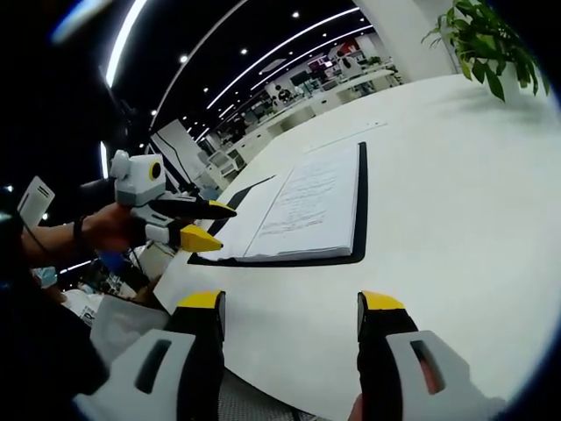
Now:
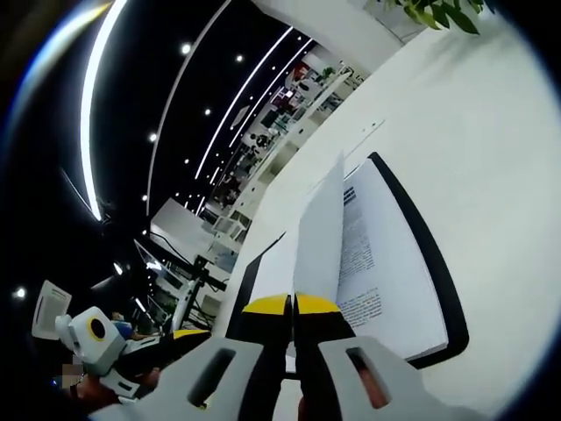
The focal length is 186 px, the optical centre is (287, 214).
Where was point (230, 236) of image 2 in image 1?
[220, 171]
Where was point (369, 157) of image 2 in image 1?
[359, 144]
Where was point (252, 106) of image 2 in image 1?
[288, 61]
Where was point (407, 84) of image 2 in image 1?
[420, 106]
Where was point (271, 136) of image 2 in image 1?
[294, 94]
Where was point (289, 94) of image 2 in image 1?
[328, 64]
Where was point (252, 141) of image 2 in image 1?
[275, 92]
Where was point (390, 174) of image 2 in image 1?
[365, 159]
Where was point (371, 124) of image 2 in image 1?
[375, 122]
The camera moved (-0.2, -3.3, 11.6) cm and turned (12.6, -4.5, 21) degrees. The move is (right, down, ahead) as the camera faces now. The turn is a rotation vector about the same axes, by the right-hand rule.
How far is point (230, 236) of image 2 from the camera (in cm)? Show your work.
Same point in image 1: (220, 171)
Lens distortion: small
With the camera's turn undone = (220, 171) rotated by (-12.6, 4.5, -21) degrees = (233, 235)
Shift in x = 233 − 230 = 3 px, too small to triangulate
Depth ≈ 344.7 cm
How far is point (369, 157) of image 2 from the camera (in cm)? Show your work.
Same point in image 1: (359, 144)
Lens distortion: too large to triangulate
Depth ≈ 30.3 cm
